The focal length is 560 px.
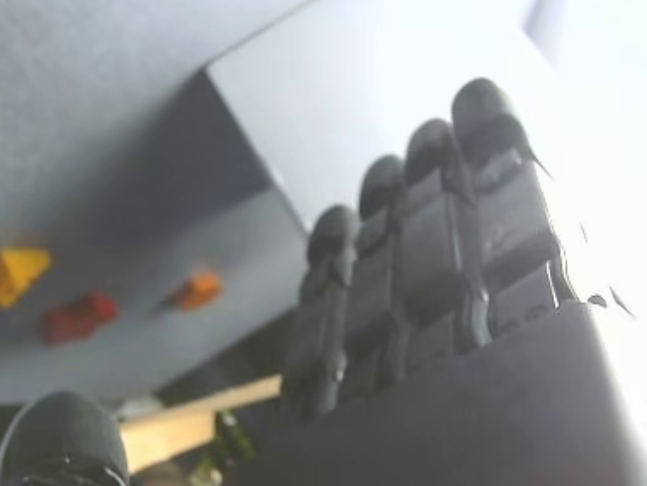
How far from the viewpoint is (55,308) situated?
448 mm

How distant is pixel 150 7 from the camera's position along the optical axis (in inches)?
9.80

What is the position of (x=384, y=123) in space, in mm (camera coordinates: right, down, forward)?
(30, -58, 278)

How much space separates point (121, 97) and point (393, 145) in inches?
5.35

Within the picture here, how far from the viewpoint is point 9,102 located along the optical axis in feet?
0.821

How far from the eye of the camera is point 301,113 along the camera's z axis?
28.5cm

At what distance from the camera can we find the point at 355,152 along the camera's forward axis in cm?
27.6

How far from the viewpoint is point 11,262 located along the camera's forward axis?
0.341 meters

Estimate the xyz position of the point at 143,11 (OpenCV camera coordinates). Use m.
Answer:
(-0.076, -0.098, 0.249)

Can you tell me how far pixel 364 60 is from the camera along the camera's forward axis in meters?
0.289

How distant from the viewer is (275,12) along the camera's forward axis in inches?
11.59

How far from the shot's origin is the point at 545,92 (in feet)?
0.902

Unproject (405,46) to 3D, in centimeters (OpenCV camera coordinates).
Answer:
(4.1, -9.7, 28.9)
